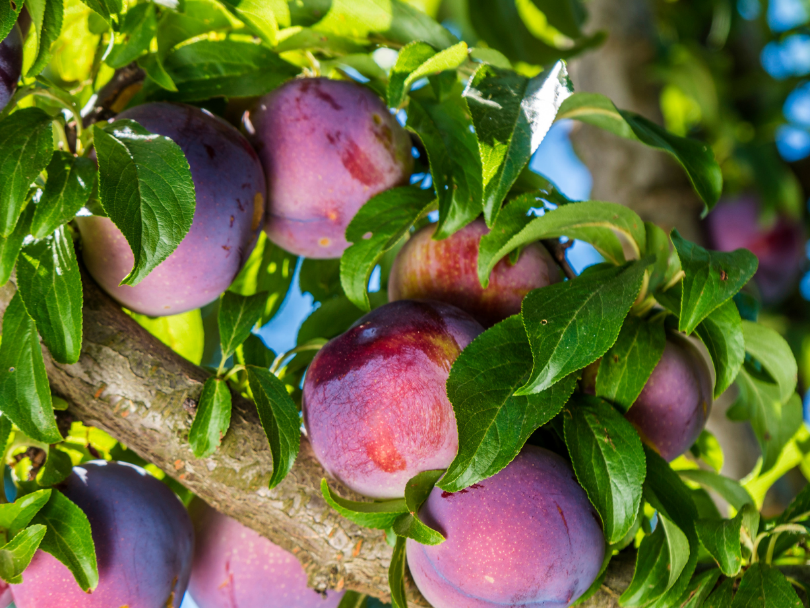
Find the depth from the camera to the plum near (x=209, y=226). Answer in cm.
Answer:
36.0 centimetres
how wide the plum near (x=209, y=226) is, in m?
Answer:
0.055 metres
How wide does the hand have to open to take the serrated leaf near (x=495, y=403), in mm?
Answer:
29 millimetres
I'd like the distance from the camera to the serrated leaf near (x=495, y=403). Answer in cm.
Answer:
31.2 centimetres
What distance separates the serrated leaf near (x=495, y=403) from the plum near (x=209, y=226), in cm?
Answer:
10.7 centimetres
